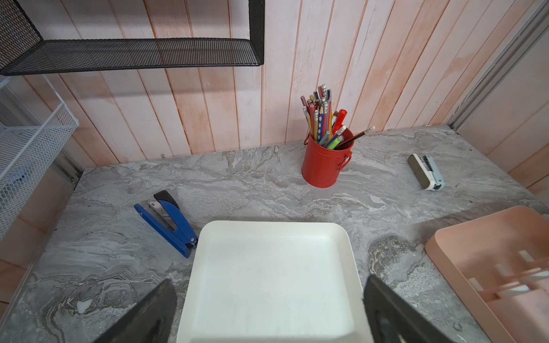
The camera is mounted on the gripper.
Q1. If you guide a person facing the camera toward the blue stapler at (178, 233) by clock directions, with 12 straight ahead, is it closer to 9 o'clock or 3 o'clock?
A1. 3 o'clock

Q2. If the blue stapler were slid straight up to the top edge of the photo, would it still be in the left half?
A2. yes

